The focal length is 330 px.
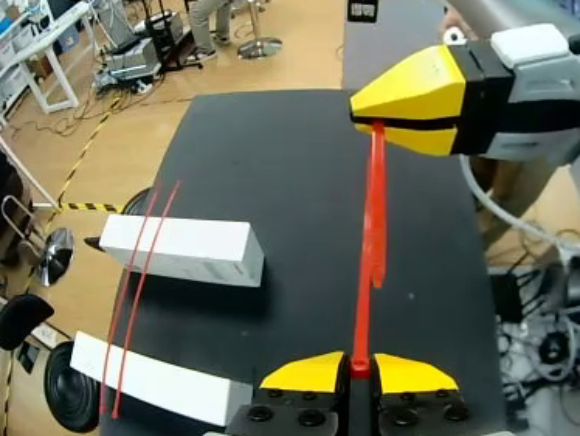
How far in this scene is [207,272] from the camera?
0.517m

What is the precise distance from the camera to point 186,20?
2.891 metres

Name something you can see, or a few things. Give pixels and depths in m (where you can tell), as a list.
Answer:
- red tape (371, 227)
- white box (179, 247): 0.479 m

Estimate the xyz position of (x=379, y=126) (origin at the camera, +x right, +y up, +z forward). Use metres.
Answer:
(0.037, 0.040, 0.134)

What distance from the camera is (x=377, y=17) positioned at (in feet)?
4.743

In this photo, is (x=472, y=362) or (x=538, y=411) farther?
(x=538, y=411)

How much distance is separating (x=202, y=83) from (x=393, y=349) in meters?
2.363

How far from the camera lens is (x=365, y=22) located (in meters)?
1.487

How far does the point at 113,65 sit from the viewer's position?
2.266 meters

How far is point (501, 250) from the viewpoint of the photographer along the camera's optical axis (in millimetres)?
1266

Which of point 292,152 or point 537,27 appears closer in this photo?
point 537,27

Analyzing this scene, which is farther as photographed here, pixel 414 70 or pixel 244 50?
pixel 244 50

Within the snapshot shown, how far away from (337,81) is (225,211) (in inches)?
71.46

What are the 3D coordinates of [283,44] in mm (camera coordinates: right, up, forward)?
(-120, 1441, 2488)

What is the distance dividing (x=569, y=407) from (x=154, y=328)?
1195 millimetres

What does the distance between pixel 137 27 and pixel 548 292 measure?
139.49 inches

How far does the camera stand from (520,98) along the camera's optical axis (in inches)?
4.19

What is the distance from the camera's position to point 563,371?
0.787 metres
